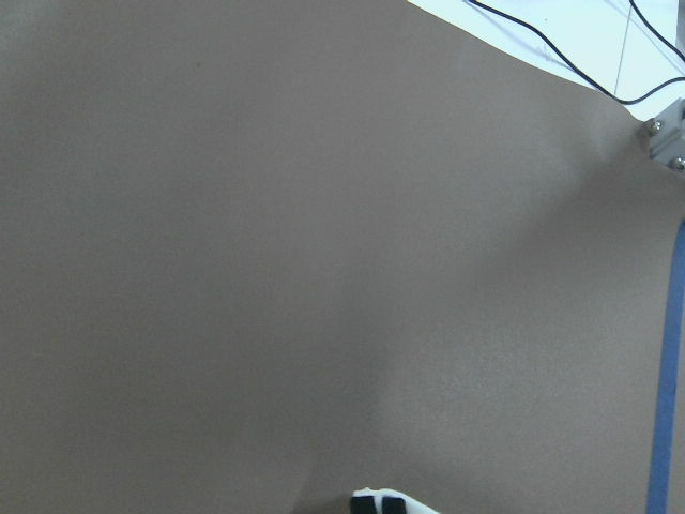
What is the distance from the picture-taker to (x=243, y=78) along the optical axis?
0.253 metres

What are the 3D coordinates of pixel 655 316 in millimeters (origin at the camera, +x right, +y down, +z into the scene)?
(161, 29, 255)

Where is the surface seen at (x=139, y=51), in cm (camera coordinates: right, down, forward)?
(-10.0, -10.2, 24.5)

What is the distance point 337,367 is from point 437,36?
0.211 metres

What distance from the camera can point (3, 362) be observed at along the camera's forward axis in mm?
177

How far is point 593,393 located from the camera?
22.9cm

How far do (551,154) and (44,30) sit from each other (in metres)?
0.271

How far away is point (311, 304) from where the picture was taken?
214 millimetres

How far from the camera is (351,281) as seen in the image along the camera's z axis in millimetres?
222

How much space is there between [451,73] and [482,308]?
0.144 metres

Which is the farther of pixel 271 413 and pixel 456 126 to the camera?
pixel 456 126

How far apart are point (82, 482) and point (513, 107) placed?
0.915 ft

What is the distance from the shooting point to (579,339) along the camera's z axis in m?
0.238

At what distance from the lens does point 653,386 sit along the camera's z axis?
0.781ft

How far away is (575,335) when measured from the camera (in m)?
0.239

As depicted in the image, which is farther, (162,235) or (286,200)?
(286,200)

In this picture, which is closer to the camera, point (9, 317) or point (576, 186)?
point (9, 317)

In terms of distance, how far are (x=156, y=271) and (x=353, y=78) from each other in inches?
5.83

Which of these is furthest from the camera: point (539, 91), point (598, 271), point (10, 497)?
point (539, 91)

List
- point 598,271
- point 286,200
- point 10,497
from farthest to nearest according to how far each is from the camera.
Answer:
1. point 598,271
2. point 286,200
3. point 10,497

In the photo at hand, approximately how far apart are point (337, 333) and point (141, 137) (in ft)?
0.411

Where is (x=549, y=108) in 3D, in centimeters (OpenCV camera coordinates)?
(12.4, -9.1, 29.9)

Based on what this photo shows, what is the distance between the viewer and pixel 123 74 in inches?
9.35
